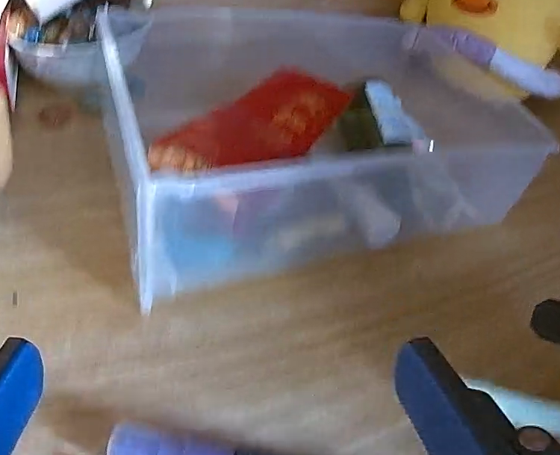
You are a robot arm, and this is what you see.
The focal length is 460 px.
**Question:** how much behind the spot at pixel (116, 449) is the spot at pixel (183, 161)
In m, please. Tell me briefly.
**Answer:** 0.064 m, approximately.

**Question:** Of the spot at pixel (437, 423) and the spot at pixel (499, 364), which has the smaller depth? Answer in a sentence.
**Answer:** The spot at pixel (437, 423) is nearer.

**Question:** Tell me the distance between the camera and the spot at pixel (166, 48). In m, please. Answer in a sentence.
**Answer:** The depth is 0.276 m.

